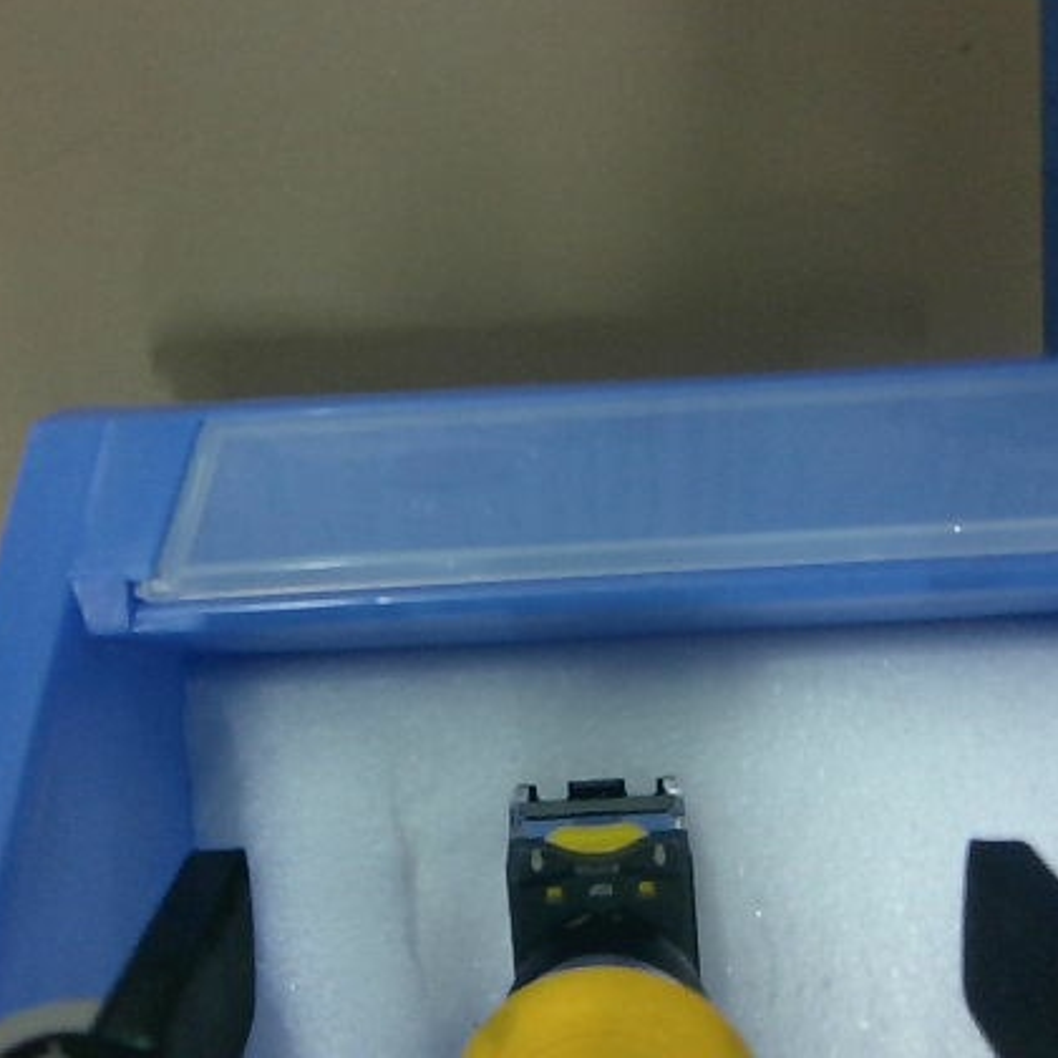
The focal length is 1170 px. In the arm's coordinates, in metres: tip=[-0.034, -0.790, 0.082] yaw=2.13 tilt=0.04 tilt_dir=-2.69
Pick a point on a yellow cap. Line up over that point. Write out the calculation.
Yellow cap: at (593, 1008)
Spot straight below the gripper: (599, 876)
Error right in the image ≈ -0.003 m
Error up in the image ≈ -0.004 m
Image right, in the arm's axes = (cos(yaw), sin(yaw)) = (cos(2.13), sin(2.13)) = (-0.531, 0.848)
Image up, in the arm's axes = (-sin(yaw), cos(yaw)) = (-0.848, -0.531)
Move = error right * image right + error up * image up = -0.003 * (-0.531, 0.848) + (-0.004) * (-0.848, -0.531) = (0.005, 0.000) m
Target = tip + move = (-0.034, -0.790) + (0.005, 0.000) = (-0.029, -0.790) m
Distance to move = sqrt(0.005^2 + 0.000^2) = 0.005 m
Already lined up (within 0.02 m)? 0.005 < 0.02, so yes
